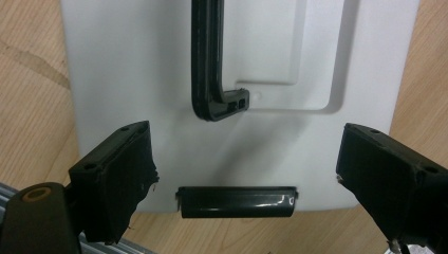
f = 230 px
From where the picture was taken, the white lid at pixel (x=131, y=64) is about 11.5 centimeters away.
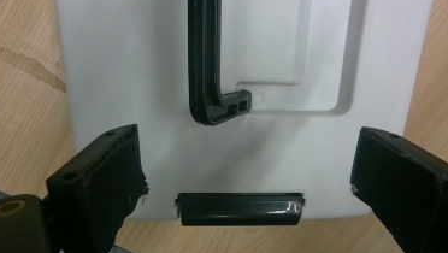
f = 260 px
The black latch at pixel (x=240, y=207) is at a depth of 14.3 centimeters.
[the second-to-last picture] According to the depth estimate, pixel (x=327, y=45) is 12.1 centimeters from the camera.
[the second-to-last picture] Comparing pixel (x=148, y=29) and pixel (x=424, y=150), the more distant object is pixel (x=424, y=150).
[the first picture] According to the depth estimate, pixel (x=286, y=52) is 12.0 centimeters from the camera.
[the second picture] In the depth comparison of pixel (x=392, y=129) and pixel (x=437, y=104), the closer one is pixel (x=392, y=129).
